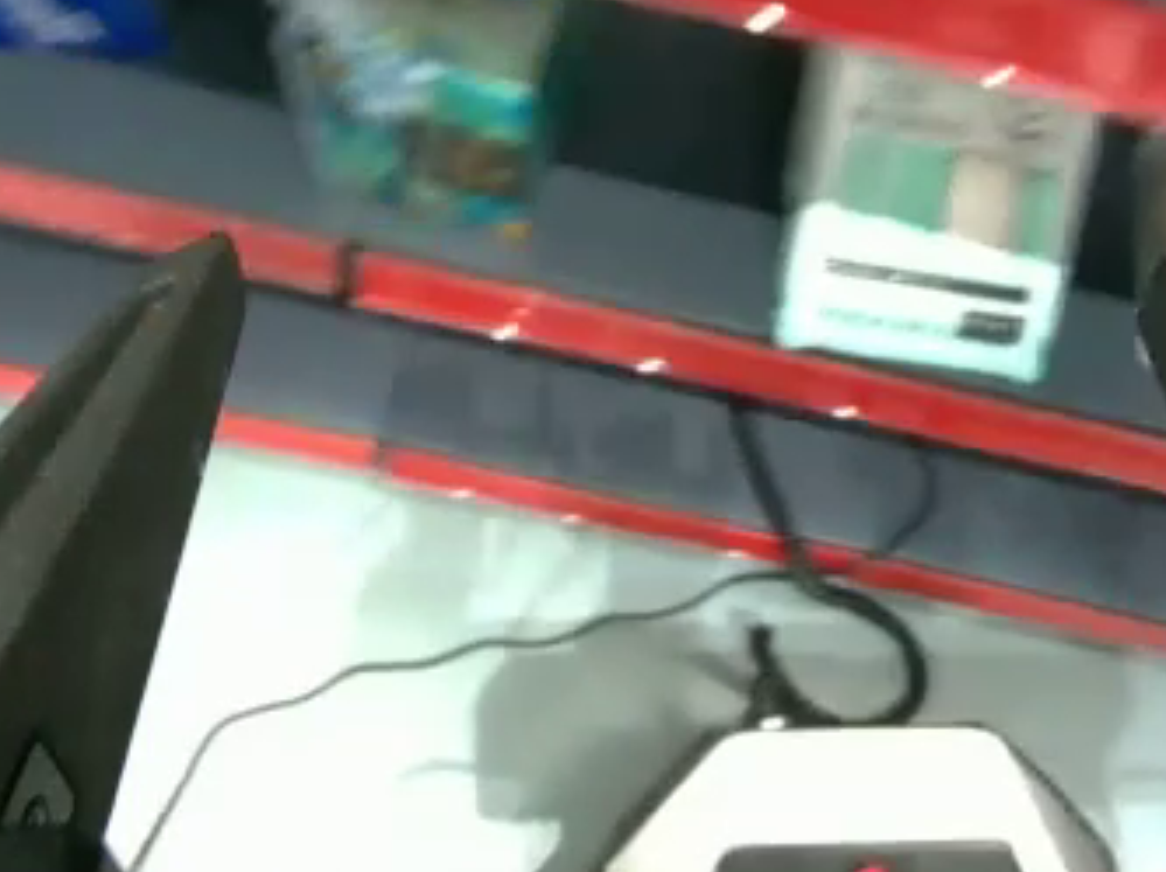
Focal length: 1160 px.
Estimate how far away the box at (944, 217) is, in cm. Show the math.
Actual span: about 18.0 cm
Opposite edges: (796, 194), (1073, 237)
Apparent span = sqrt((1073 - 796)^2 + (237 - 194)^2) = 280 px
Depth = focal length * actual span / apparent span = 1160 * 18.0 / 280 = 74.6 cm
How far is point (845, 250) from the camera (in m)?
0.72
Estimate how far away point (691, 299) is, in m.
0.75
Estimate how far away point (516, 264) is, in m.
0.74
